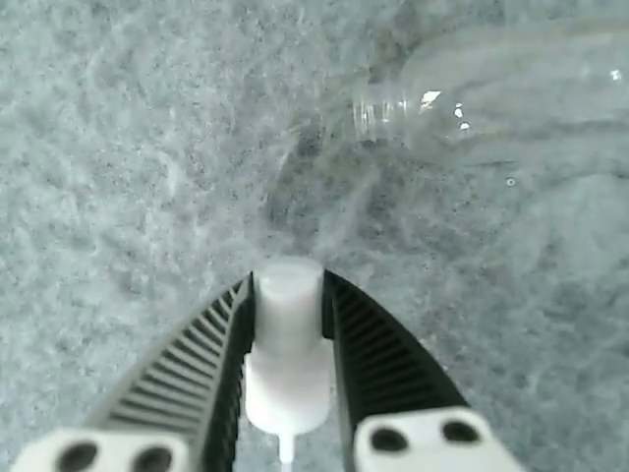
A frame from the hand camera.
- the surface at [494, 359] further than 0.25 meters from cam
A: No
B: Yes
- A
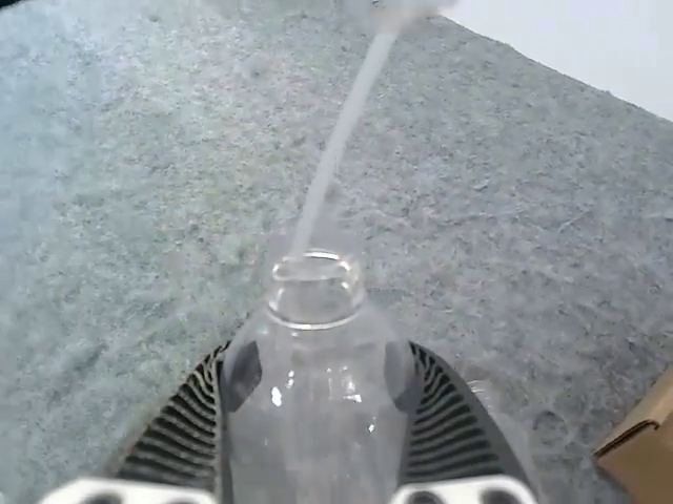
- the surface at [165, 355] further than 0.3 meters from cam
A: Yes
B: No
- B
